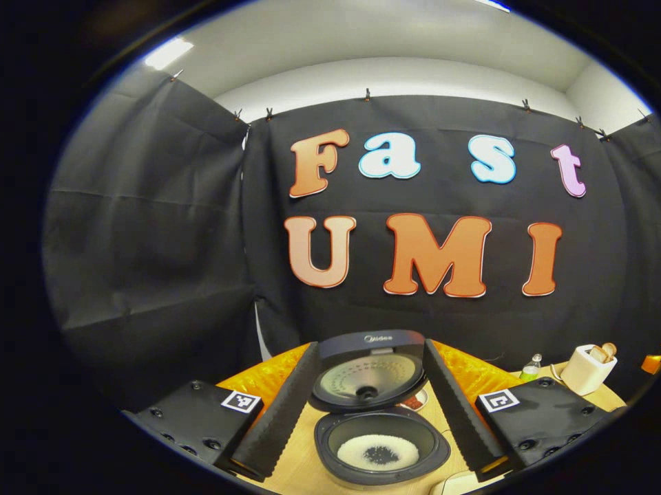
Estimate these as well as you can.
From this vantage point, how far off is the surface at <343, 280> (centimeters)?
86.4 cm.

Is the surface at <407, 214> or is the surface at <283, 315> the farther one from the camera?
The surface at <283, 315>.

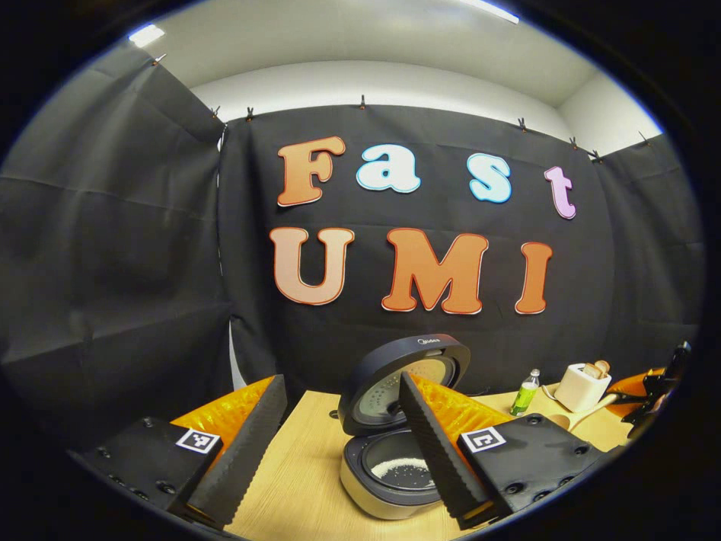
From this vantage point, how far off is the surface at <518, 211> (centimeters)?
79.3 cm.

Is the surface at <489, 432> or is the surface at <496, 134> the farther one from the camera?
The surface at <496, 134>.

